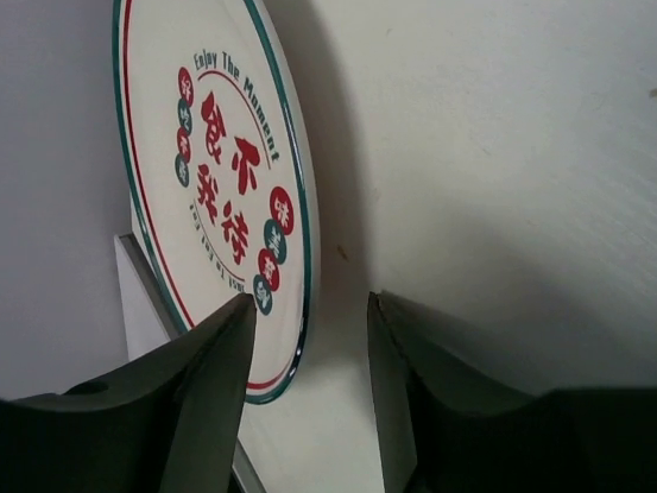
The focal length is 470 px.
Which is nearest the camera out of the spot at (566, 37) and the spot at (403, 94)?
spot at (566, 37)

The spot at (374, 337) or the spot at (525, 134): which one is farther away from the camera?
spot at (374, 337)

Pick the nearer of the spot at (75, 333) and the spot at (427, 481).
spot at (427, 481)

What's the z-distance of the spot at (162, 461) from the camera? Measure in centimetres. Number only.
6.6

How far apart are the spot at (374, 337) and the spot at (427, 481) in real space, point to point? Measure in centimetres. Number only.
6.2

